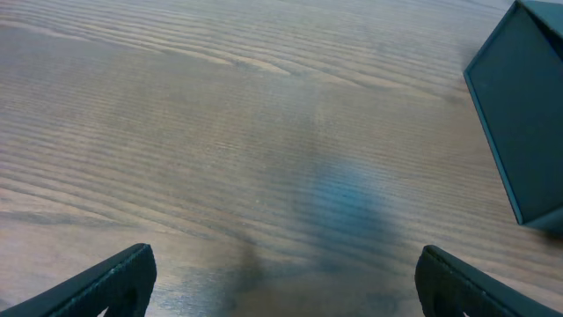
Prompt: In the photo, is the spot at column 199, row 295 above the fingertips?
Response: no

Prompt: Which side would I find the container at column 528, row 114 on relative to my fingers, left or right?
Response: right

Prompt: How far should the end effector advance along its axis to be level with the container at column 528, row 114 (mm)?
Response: 147 mm

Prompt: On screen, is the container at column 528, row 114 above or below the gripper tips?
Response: above

